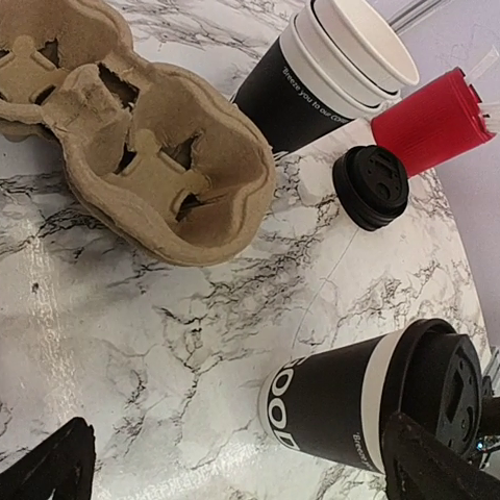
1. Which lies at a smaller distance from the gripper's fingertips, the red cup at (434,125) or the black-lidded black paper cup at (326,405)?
The black-lidded black paper cup
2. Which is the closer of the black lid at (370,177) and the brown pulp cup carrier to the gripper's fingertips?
The brown pulp cup carrier
